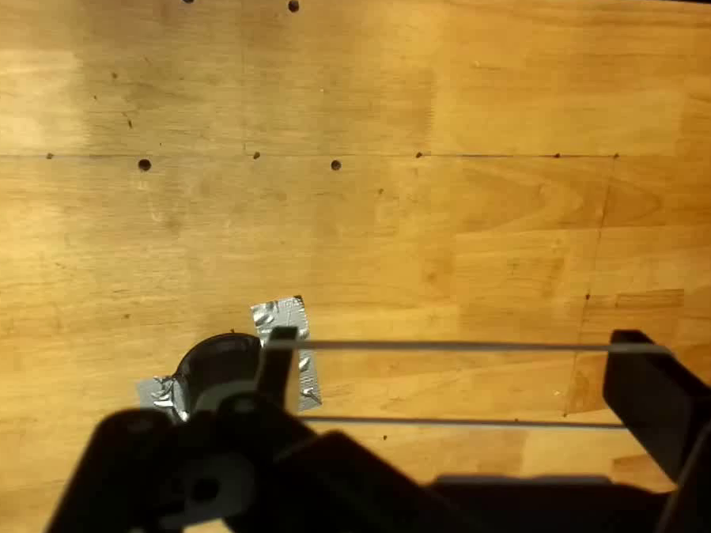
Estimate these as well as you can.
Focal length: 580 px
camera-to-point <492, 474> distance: 68.6 centimeters
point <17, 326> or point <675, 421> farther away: point <17, 326>
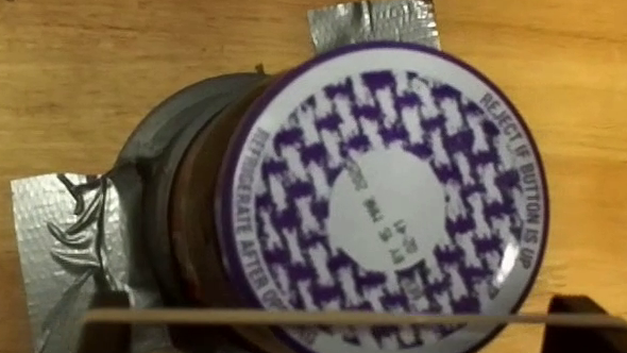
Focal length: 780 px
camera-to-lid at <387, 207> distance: 14.2 centimeters
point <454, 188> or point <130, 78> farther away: point <130, 78>
